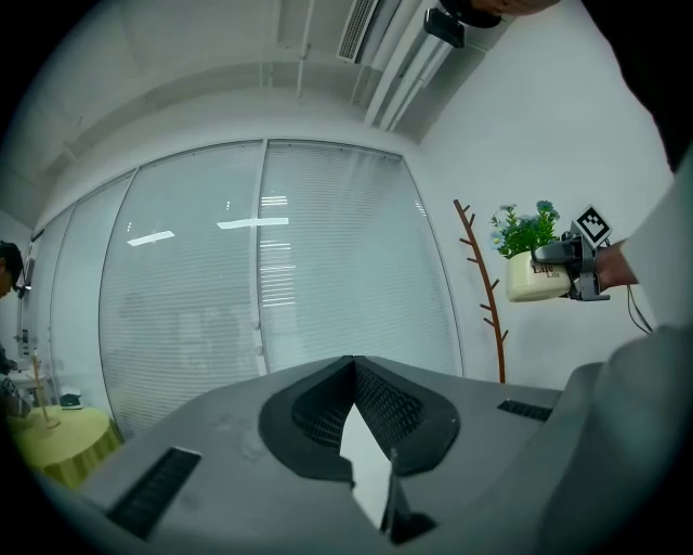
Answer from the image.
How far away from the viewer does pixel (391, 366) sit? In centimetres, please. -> 8.5 centimetres
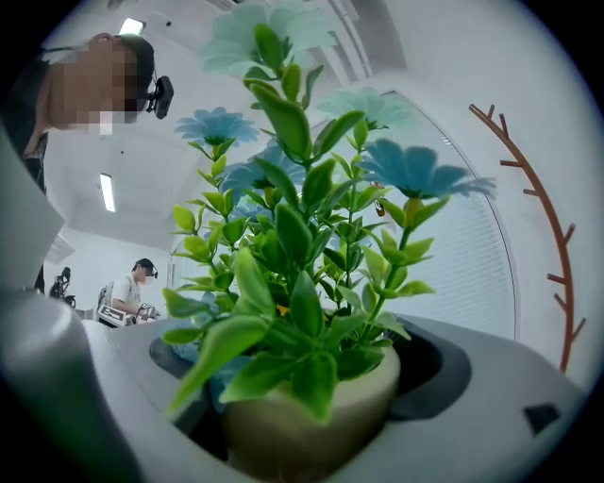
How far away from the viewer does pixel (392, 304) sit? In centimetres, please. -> 47.5 centimetres
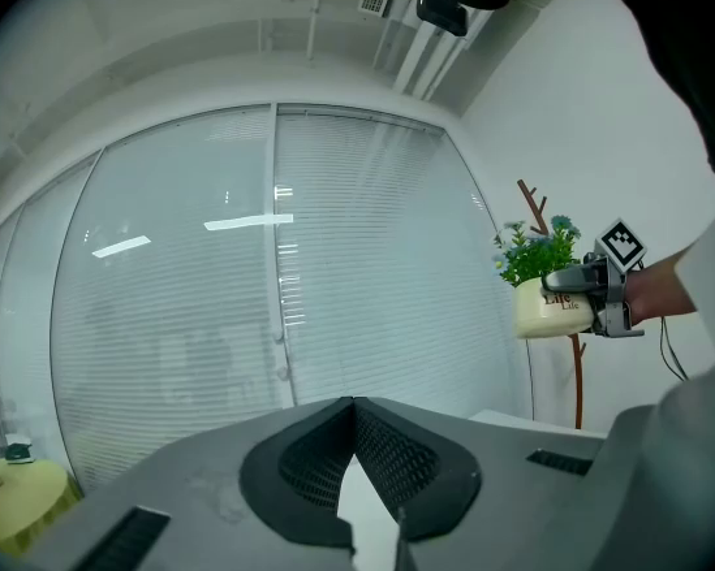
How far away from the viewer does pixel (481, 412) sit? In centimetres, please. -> 58.7 centimetres
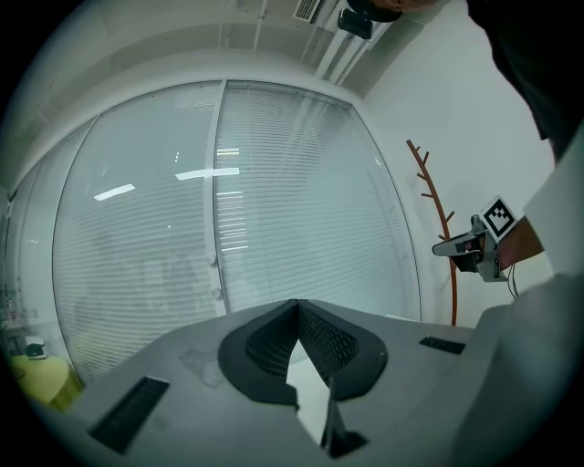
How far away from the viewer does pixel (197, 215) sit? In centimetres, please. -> 39.9 centimetres
